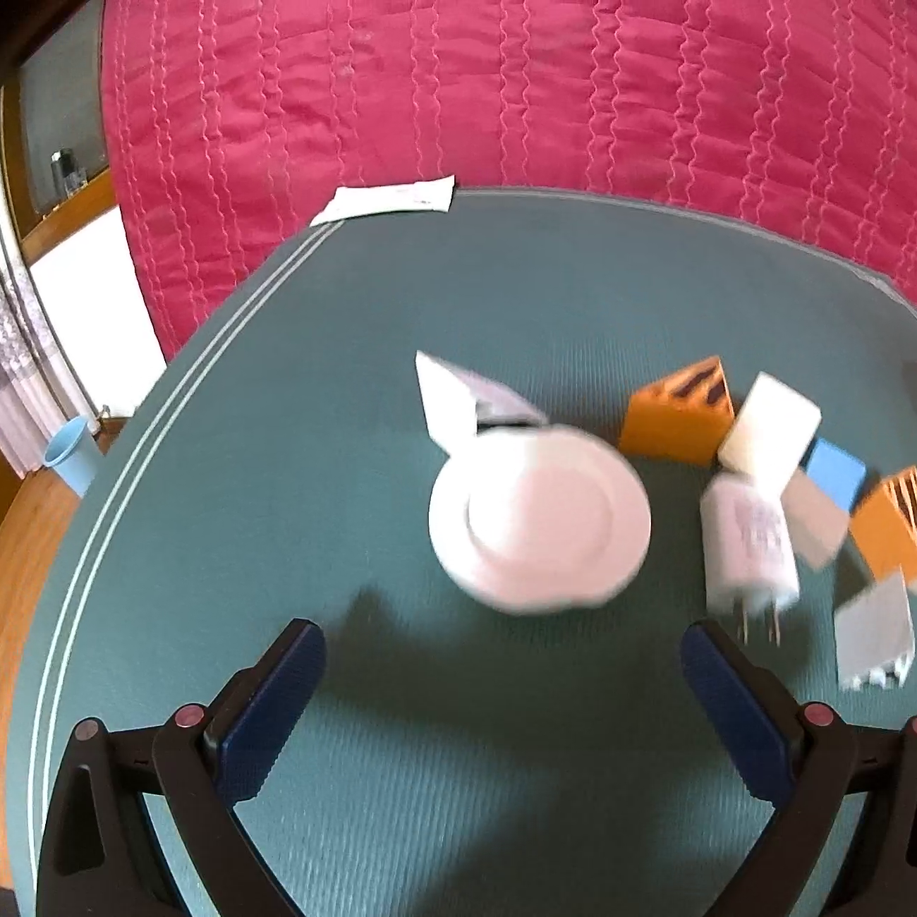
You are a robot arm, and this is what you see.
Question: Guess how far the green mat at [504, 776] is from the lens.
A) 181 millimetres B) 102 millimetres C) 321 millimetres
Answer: B)

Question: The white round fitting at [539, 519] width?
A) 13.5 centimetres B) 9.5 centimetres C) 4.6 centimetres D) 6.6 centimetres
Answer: D)

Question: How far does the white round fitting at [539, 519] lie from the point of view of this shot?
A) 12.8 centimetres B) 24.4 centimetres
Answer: A)

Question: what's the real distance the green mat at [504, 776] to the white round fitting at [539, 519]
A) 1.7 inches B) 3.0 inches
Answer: B)

